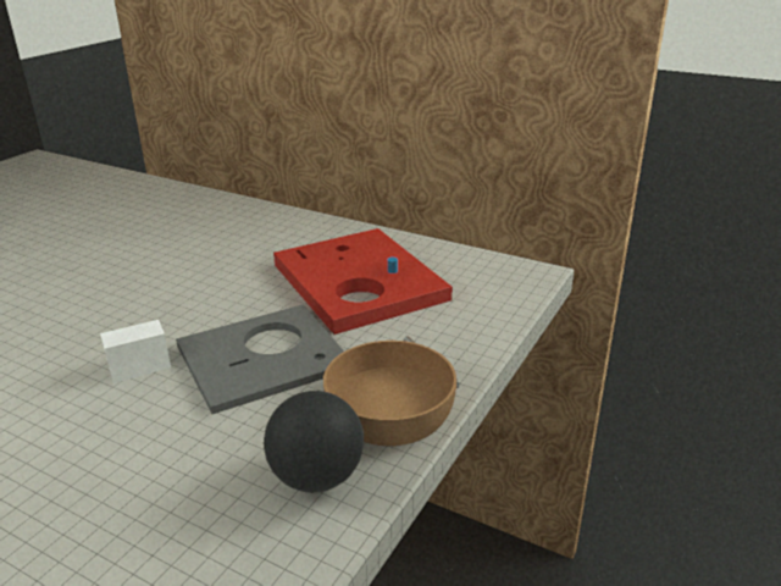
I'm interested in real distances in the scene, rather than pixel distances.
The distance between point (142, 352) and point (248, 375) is 4 in.
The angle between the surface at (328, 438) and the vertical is 39°.
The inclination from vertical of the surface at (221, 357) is 90°.
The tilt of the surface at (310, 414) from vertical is 71°.
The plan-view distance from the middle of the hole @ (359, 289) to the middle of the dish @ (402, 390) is 6 in.
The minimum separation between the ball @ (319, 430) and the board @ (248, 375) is 3 in.
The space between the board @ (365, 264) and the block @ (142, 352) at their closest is 6 in.
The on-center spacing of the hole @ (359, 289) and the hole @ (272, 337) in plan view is 4 in.
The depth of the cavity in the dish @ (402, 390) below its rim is 1 in.
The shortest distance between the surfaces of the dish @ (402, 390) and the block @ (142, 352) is 6 in.
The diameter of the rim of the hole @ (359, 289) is 2 in.
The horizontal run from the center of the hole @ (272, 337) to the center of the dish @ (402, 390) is 5 in.
